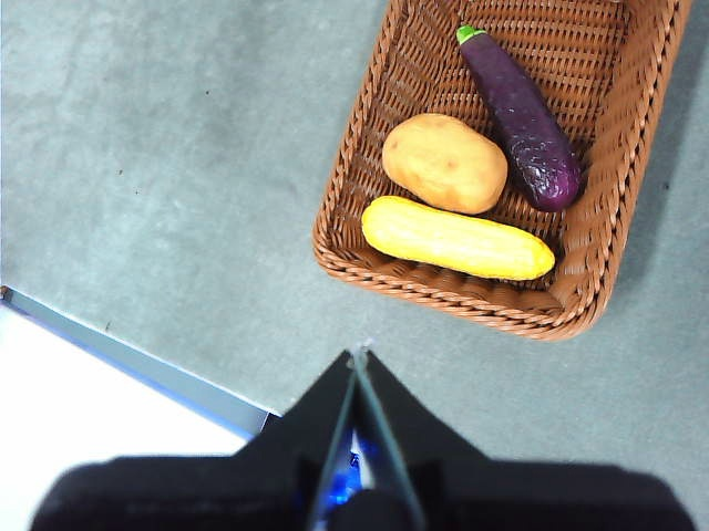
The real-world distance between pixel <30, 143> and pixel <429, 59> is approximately 45 centimetres.
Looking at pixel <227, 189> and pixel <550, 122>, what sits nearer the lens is pixel <550, 122>.
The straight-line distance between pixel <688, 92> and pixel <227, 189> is 37 centimetres.
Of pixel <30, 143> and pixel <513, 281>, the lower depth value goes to pixel <513, 281>.
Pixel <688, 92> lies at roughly 35 centimetres from the camera.
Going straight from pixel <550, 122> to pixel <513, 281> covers 11 centimetres.
